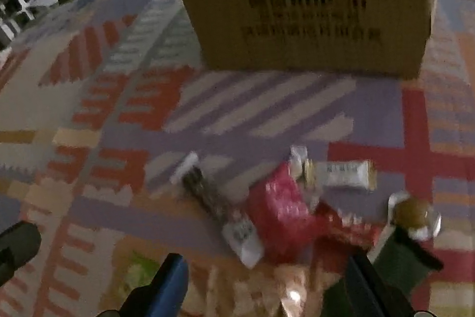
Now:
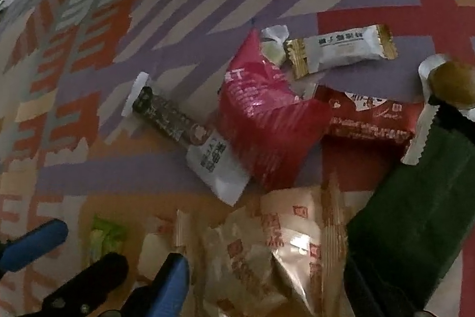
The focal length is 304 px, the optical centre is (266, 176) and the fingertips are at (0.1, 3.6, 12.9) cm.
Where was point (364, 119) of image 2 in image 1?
[345, 231]
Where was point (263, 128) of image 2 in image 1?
[285, 228]
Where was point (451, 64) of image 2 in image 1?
[411, 200]
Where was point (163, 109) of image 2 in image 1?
[209, 190]
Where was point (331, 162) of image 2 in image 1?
[319, 253]
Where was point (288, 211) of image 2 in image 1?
[290, 278]
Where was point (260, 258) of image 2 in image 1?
[272, 302]
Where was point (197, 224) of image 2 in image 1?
[225, 277]
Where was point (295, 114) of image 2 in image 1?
[306, 223]
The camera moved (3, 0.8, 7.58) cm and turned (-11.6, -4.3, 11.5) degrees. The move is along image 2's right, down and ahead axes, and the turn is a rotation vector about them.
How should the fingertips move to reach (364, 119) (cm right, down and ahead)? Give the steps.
Same point in image 1: (345, 231)
Lens distortion: too large to triangulate
Estimated depth ~ 12.4 cm
Right of the camera ~ 4.2 cm
Down from the camera ~ -2.4 cm
Offset = (right, down, depth) - fingertips = (4.2, -2.4, 12.4) - (0.1, 3.6, 12.9) = (4.1, -6.0, -0.5) cm
Would the fingertips close on that exact spot? no
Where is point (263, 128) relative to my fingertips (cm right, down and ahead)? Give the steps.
Same point in image 1: (285, 228)
Lens distortion: small
Corrected for the turn = (285, 228) rotated by (11.6, 4.3, -11.5) degrees = (311, 159)
Shift in x = 311 - 263 = 48 px
Pixels from centre = 311 - 266 = 45 px
Depth = (focal length * move right - pixels from centre * move ahead) / shift = (304 * 3 - 45 * 7.58) / 48 = (912 - 341.1) / 48 = 570.9 / 48 = 11.9 cm
Right of the camera = (x - centre x) * depth / focal length = (263 - 266) * 11.9 / 304 = -0.1 cm
Down from the camera = (y - centre y) * depth / focal length = (128 - 176) * 11.9 / 304 = -1.9 cm
Offset = (right, down, depth) - fingertips = (-0.1, -1.9, 11.9) - (0.1, 3.6, 12.9) = (-0.2, -5.5, -1.0) cm
Would the fingertips close on that exact spot? no
